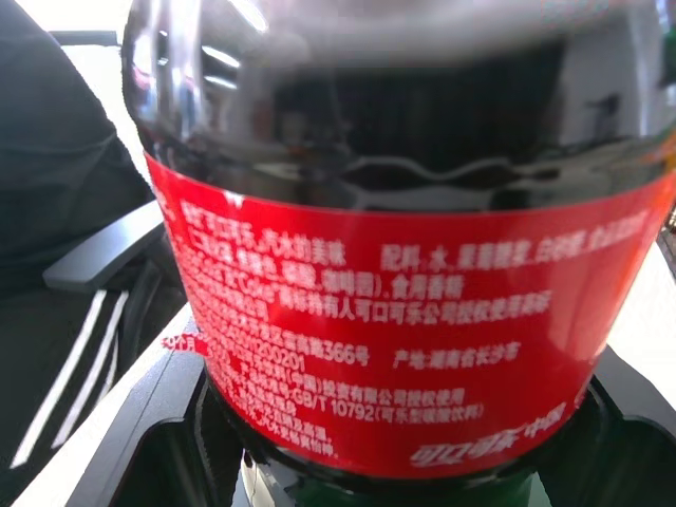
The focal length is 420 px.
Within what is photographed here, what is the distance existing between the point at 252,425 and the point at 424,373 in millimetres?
26

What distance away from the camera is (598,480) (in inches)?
2.51

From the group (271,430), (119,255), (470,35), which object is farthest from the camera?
(119,255)

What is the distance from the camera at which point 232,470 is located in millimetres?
74

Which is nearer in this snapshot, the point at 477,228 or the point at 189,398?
the point at 477,228

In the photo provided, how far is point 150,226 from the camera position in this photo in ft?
1.84

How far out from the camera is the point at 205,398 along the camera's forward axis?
0.213ft

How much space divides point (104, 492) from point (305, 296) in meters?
0.04

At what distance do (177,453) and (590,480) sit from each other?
6.4cm

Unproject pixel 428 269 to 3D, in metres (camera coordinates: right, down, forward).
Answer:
(0.010, 0.002, 0.044)

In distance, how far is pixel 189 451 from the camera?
0.06 metres

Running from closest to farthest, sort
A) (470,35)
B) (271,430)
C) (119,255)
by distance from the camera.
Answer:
1. (470,35)
2. (271,430)
3. (119,255)

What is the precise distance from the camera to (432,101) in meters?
0.04

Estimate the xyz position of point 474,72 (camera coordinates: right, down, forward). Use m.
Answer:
(0.013, -0.017, 0.038)

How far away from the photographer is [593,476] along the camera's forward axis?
64 millimetres

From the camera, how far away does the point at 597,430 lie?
0.06 metres

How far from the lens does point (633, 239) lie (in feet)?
0.16

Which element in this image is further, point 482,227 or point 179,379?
point 179,379

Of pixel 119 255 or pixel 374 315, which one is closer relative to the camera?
pixel 374 315

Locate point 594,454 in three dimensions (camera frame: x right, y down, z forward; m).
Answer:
(0.040, 0.031, 0.063)
